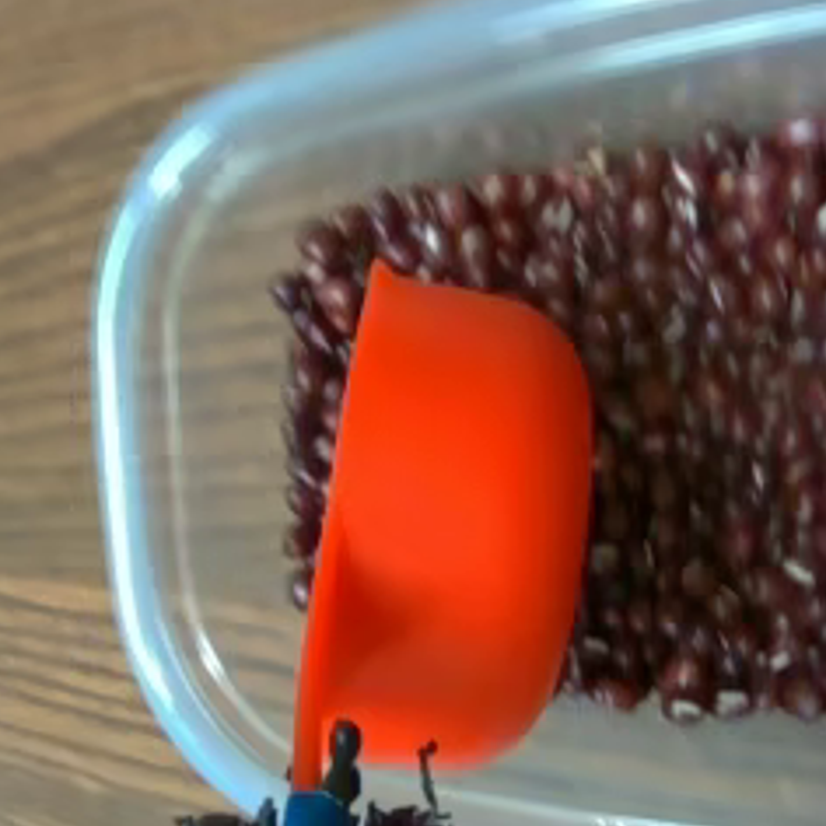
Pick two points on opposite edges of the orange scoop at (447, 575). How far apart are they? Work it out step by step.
True size ~ 5.4 cm
Edge pixels: (419, 749), (493, 300)
Size in pixels = sqrt((493 - 419)**2 + (749 - 300)**2) = 455 px
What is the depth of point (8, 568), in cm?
31.0
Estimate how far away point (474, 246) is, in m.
0.184
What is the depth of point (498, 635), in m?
0.124
